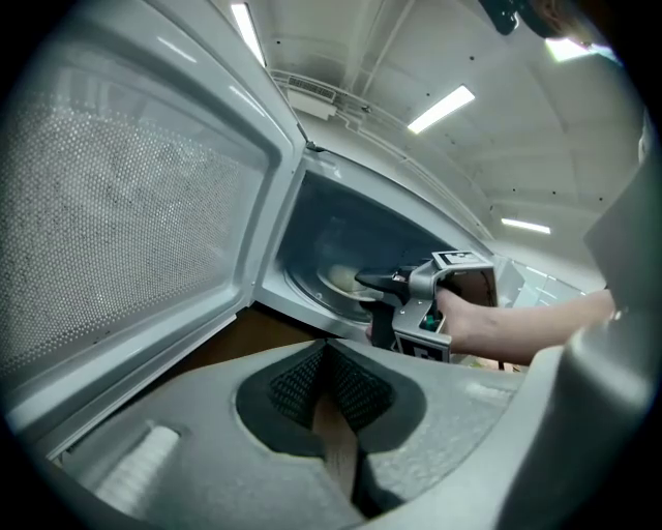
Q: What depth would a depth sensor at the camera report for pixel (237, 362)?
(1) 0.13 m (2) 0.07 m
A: 2
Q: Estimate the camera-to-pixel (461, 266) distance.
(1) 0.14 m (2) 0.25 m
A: 1
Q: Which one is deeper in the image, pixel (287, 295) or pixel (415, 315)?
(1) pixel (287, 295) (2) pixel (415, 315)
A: 1
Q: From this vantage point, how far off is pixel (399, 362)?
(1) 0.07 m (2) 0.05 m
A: 1
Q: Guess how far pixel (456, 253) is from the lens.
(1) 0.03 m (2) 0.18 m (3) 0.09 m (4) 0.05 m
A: 2
